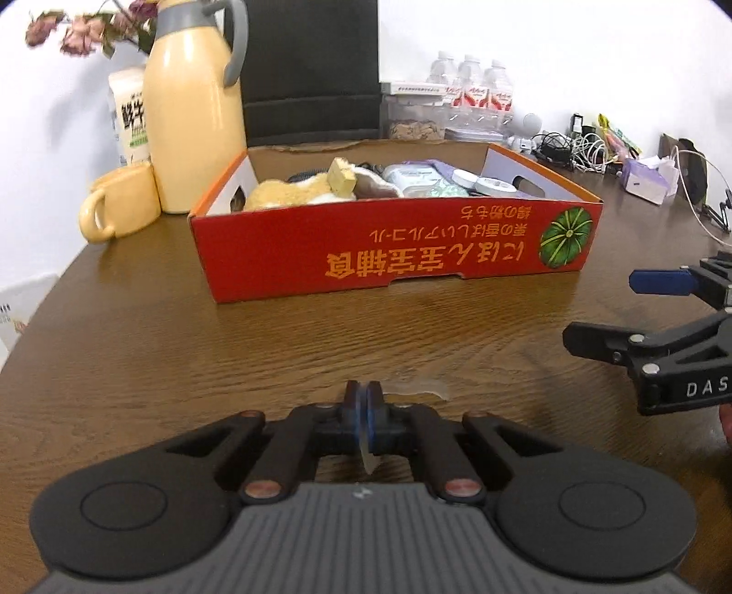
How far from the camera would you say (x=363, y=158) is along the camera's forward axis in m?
0.40

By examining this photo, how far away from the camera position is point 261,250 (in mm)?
216

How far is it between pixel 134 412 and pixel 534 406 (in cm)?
22.8

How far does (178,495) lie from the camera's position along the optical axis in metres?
0.05

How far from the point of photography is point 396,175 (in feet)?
1.14

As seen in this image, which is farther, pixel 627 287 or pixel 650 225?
pixel 650 225

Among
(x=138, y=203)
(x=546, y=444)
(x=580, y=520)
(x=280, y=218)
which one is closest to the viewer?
(x=580, y=520)

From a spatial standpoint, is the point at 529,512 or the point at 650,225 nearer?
the point at 529,512

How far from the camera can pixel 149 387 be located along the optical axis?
176mm

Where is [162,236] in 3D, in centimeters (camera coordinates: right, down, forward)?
(-23.8, -8.1, 34.7)

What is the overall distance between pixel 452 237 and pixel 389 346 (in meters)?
0.09

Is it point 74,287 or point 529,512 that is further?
point 74,287

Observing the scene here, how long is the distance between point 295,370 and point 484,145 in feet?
1.29

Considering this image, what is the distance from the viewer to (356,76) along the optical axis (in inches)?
18.40

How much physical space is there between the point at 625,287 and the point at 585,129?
0.67 metres

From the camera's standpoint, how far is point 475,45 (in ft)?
1.80

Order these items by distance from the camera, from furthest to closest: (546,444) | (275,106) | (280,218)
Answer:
1. (275,106)
2. (280,218)
3. (546,444)

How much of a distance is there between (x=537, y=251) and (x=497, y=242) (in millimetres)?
44

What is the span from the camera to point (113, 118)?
36.6cm

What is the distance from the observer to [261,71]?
437 millimetres

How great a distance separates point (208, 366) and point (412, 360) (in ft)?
0.41

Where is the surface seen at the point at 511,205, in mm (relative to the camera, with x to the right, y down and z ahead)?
(106, -72, 223)

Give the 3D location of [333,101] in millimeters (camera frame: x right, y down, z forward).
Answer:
(-50, -335, 488)
